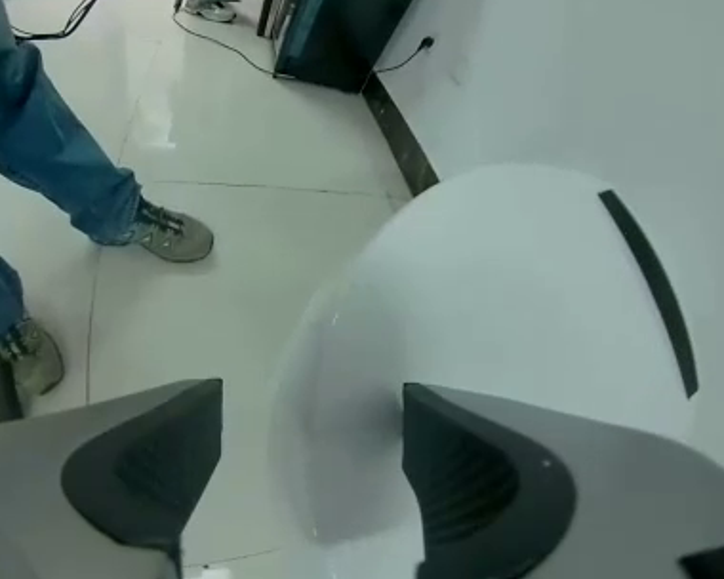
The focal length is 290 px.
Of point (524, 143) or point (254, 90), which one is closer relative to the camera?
point (524, 143)

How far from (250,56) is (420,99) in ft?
2.543

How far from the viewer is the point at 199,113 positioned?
0.703 m

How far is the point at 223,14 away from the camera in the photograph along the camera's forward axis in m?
0.934

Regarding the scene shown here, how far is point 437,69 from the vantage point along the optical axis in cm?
79.5

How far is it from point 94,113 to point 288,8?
798mm

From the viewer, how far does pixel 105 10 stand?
667mm

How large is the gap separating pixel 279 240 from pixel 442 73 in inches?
30.10

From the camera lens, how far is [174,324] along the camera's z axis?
48.7 cm

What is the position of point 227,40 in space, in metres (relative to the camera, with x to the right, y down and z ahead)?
(-0.585, -1.144, 0.930)

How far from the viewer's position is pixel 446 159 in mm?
846

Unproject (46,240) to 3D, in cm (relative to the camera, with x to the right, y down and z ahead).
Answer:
(-66.5, -7.9, 38.7)

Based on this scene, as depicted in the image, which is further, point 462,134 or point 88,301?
point 462,134

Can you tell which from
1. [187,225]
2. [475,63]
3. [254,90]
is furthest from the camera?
[254,90]

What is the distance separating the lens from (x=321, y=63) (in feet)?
3.041

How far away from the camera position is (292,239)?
27.08 inches

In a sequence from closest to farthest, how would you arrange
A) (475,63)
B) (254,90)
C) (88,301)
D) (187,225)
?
(88,301), (187,225), (475,63), (254,90)

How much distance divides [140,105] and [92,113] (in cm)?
15.3

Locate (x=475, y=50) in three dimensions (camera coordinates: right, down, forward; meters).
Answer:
(0.368, -0.684, 0.668)

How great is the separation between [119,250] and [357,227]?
60.5 cm

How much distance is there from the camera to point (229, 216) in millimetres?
630

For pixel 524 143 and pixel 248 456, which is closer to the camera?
pixel 248 456

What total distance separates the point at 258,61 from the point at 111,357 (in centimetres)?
124.0
